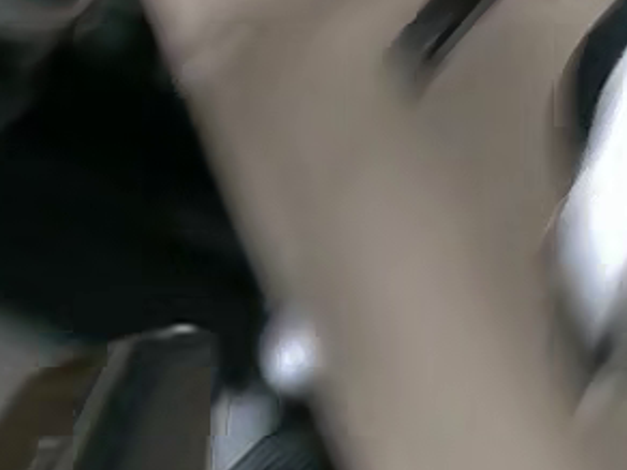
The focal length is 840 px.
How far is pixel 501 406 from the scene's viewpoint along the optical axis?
20.9 cm

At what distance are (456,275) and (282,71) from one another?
0.380 ft

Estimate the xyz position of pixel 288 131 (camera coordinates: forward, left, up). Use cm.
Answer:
(29.8, 0.8, 3.6)

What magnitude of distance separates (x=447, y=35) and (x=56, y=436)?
0.14 meters

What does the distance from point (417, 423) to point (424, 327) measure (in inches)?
1.06

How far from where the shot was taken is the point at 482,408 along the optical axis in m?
0.21

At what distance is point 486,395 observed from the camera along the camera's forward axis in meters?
0.21

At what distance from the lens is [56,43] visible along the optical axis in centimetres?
32.1

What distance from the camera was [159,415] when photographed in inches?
3.13

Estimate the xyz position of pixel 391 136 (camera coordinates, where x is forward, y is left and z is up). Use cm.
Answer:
(25.9, -2.5, 3.1)

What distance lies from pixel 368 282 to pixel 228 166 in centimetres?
9.0

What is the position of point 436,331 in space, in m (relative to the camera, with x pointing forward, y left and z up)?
(0.230, -0.035, -0.027)

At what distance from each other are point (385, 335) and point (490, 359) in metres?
0.04

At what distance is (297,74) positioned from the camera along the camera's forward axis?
0.987ft

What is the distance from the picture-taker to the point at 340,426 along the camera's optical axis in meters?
0.25

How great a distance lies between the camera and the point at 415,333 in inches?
9.31

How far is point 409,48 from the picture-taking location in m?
0.19

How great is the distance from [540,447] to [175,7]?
254 millimetres
